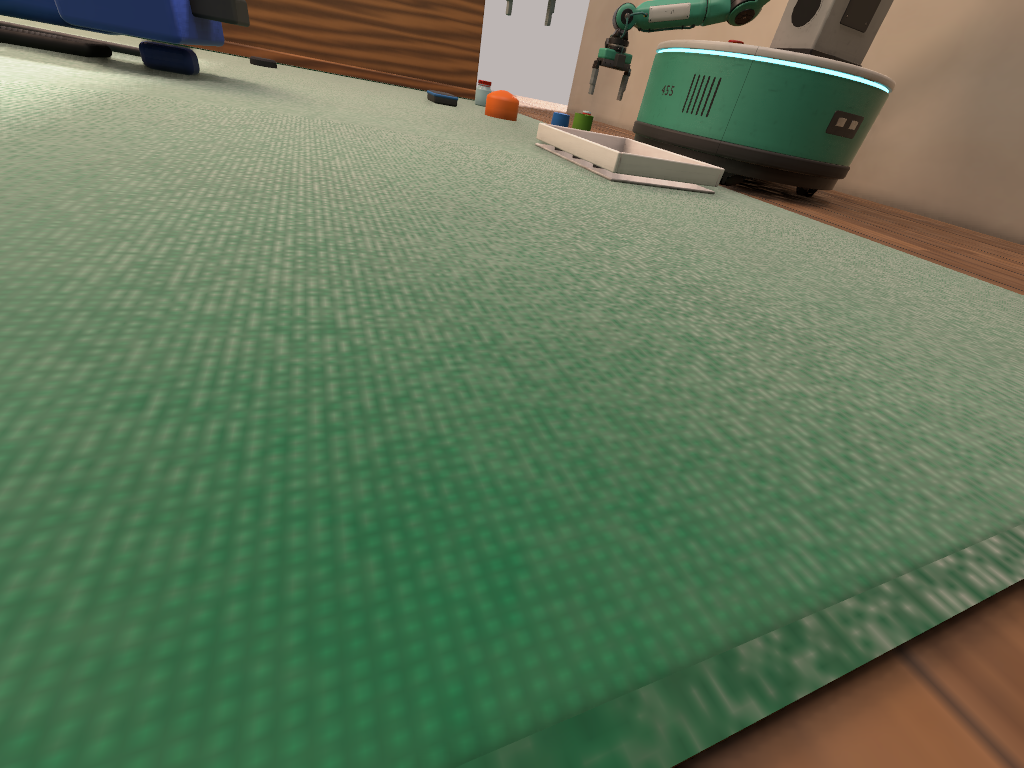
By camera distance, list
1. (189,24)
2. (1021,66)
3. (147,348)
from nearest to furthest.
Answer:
(147,348) → (189,24) → (1021,66)

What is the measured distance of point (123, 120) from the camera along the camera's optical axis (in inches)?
20.34

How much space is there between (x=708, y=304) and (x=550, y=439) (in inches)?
9.36

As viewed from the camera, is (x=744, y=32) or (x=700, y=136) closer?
(x=700, y=136)

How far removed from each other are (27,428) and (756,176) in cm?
124.8

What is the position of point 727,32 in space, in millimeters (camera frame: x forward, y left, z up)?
(1952, -978, 1596)

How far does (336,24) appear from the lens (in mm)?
2011

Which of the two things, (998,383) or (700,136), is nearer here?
(998,383)

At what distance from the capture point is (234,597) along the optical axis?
0.362ft

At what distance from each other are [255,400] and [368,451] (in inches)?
2.09

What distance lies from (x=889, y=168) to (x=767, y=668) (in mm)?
1953

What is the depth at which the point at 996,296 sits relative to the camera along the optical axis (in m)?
0.565

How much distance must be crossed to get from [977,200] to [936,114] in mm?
306

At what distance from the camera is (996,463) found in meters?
0.228

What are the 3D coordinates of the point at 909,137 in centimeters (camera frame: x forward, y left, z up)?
(138.5, -128.0, 79.4)

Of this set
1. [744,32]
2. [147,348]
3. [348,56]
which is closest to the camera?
[147,348]

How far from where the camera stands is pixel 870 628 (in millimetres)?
130

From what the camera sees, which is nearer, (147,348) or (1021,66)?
(147,348)

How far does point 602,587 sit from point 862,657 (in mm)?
75

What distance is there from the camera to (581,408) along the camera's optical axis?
20.3 centimetres

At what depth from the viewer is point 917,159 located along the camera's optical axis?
1370mm

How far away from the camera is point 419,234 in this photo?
366 mm

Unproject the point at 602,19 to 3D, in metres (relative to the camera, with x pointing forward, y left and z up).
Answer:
(2.760, -0.581, 2.340)
